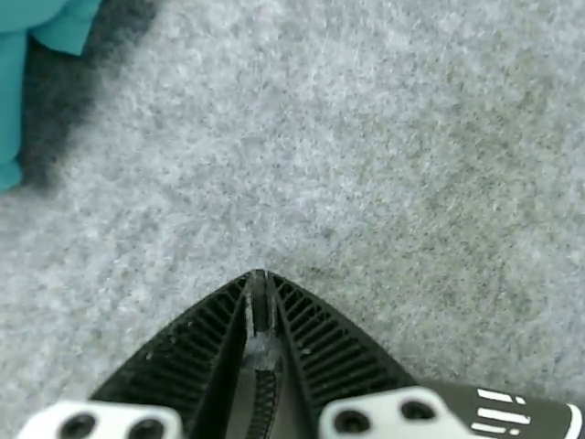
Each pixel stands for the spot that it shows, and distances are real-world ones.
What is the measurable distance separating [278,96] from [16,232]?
0.091m

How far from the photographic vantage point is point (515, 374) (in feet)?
0.486

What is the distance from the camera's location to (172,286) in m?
0.133

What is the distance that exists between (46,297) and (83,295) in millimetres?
11

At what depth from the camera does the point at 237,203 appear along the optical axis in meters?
0.134

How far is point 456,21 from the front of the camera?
0.459 feet

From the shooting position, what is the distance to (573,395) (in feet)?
0.497

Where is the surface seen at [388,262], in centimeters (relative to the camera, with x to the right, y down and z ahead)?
(3.6, 1.6, 14.1)

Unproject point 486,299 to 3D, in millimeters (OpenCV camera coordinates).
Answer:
(72, 30, 146)

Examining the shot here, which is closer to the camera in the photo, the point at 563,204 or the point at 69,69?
the point at 69,69

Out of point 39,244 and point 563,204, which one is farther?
point 563,204

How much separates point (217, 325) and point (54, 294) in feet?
0.201

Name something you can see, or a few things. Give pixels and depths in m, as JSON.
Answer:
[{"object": "teal shirt", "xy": [68, 34], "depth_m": 0.118}]

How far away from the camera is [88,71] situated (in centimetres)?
12.7

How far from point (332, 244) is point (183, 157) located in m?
0.056

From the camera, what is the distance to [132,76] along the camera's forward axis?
128 mm

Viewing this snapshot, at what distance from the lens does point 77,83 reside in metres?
0.126
